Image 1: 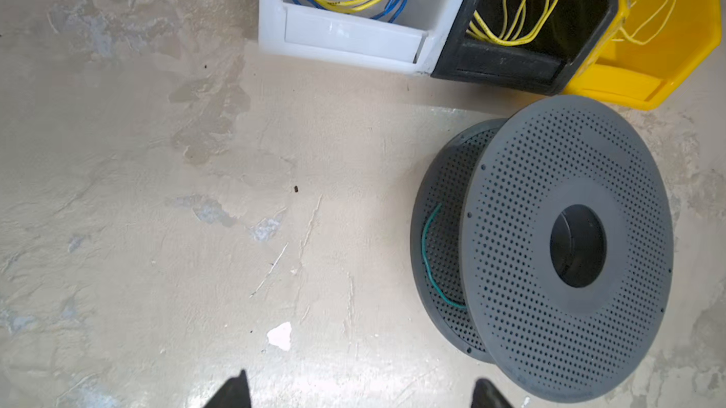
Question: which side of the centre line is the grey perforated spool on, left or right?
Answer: Right.

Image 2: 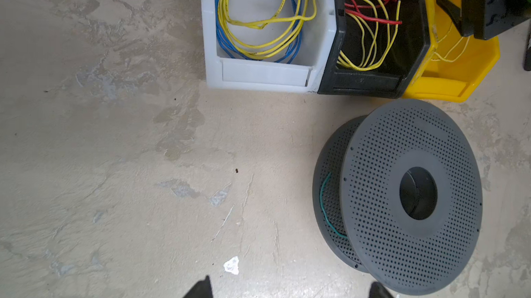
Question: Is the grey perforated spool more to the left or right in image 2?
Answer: Right.

